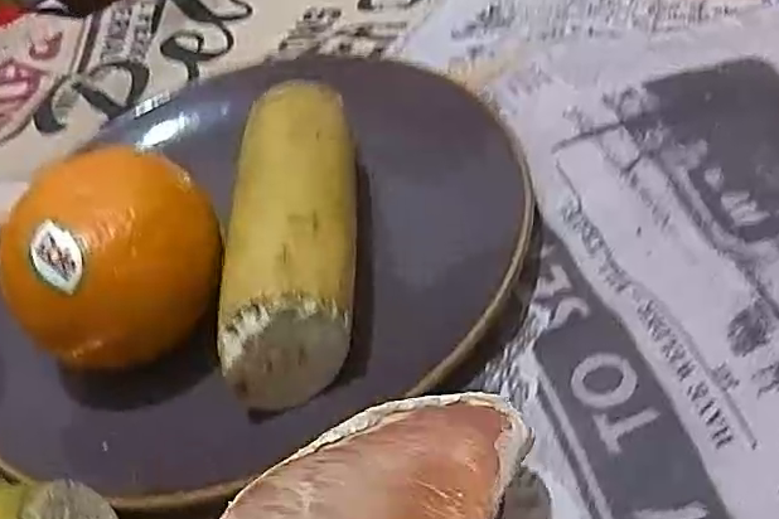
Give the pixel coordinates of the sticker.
(57, 257)
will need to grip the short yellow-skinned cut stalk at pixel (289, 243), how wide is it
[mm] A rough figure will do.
Approx. 36 mm.
